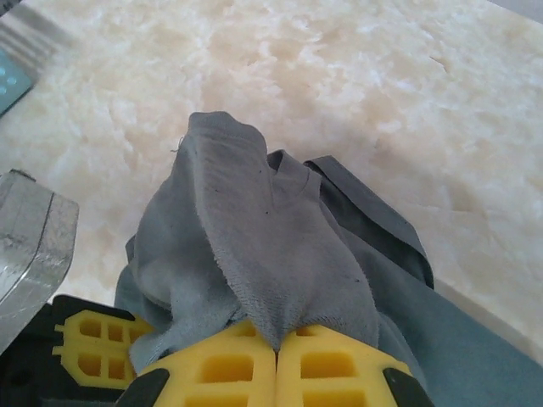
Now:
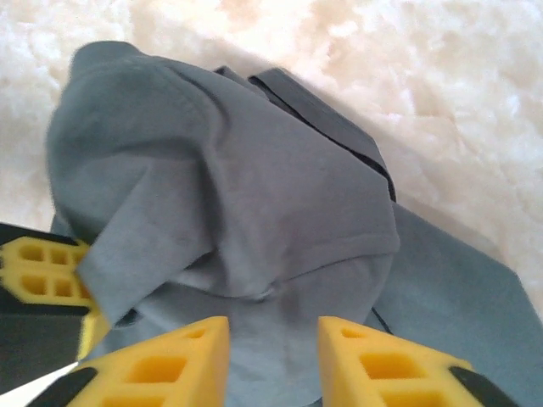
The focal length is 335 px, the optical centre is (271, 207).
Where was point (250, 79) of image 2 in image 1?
[306, 163]
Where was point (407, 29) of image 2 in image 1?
[445, 132]
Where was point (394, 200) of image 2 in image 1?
[431, 287]
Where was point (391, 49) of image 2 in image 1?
[431, 148]
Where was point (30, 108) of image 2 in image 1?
[104, 165]
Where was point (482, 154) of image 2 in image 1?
[511, 251]
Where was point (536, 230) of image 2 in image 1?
out of view
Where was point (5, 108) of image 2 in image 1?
[82, 164]
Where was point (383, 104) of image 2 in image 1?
[423, 197]
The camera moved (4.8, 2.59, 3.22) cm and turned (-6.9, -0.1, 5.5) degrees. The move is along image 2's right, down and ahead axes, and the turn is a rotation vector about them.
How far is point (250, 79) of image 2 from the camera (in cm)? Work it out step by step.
Same point in image 1: (306, 163)
Lens distortion: small
With the camera's turn undone = (306, 163) rotated by (6.9, 0.1, -5.5) degrees = (301, 118)
Shift in x = 301 - 250 = 51 px
Pixels from centre = 301 - 271 = 30 px
Depth = (focal length * move right - pixels from centre * move ahead) / shift = (335 * 4.8 - 30 * 3.22) / 51 = (1608 - 96.6) / 51 = 1511.4 / 51 = 29.6 cm
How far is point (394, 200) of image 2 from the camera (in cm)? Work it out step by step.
Same point in image 1: (431, 287)
Lens distortion: small
With the camera's turn undone = (431, 287) rotated by (6.9, 0.1, -5.5) degrees = (434, 230)
Shift in x = 434 - 394 = 40 px
Pixels from centre = 434 - 271 = 163 px
Depth = (focal length * move right - pixels from centre * move ahead) / shift = (335 * 4.8 - 163 * 3.22) / 40 = (1608 - 524.86) / 40 = 1083.14 / 40 = 27.1 cm
